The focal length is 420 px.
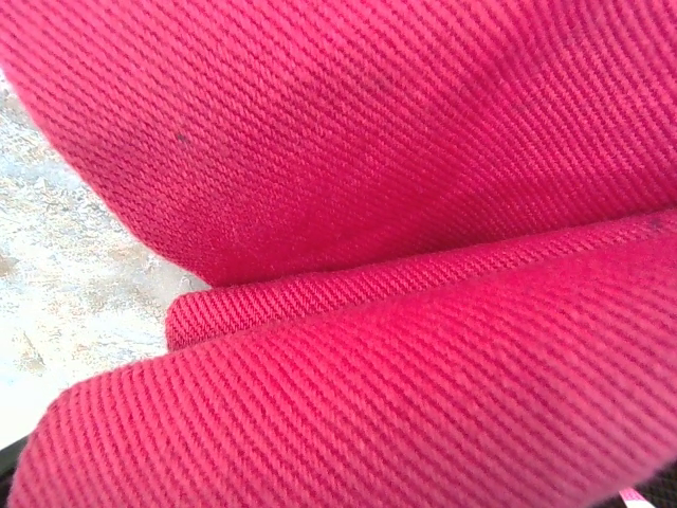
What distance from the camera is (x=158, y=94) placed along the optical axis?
0.065 meters

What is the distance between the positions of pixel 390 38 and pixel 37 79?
5.6 centimetres

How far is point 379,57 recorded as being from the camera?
0.063m

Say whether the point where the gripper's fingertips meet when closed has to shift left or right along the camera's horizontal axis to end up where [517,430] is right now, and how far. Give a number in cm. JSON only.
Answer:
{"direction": "right", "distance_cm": 2.0}

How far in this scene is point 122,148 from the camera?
68 millimetres

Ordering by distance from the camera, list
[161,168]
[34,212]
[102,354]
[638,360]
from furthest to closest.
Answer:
[102,354] → [34,212] → [161,168] → [638,360]

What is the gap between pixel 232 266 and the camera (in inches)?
3.44

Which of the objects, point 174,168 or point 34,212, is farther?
point 34,212

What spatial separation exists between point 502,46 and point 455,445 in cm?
5.8

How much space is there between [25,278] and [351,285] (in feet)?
0.291

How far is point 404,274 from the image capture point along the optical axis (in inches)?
3.14

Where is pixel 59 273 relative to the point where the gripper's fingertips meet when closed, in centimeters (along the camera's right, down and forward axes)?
(-7.3, -2.9, 1.0)

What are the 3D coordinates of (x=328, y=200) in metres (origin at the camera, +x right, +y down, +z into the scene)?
(-0.002, -0.011, 0.077)

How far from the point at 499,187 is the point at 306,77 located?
41mm

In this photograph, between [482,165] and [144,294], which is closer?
[482,165]

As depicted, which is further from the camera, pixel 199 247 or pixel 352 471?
pixel 199 247

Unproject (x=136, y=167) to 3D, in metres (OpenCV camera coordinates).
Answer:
(-0.034, -0.015, 0.070)

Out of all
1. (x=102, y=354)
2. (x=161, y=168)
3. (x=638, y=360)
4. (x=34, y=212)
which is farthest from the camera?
(x=102, y=354)

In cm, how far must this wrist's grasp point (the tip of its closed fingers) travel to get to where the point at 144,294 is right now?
5.9

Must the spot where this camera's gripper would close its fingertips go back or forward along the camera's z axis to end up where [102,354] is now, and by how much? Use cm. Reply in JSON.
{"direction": "forward", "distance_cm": 3.0}

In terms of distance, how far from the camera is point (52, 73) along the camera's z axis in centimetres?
6.4

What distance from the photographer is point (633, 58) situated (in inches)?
2.56

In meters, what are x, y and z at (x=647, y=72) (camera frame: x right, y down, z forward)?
(0.050, -0.030, 0.066)

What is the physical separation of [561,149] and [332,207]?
42 mm

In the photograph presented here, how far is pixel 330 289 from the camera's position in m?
0.082

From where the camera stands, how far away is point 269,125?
0.067m

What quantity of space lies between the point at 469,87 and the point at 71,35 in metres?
0.062
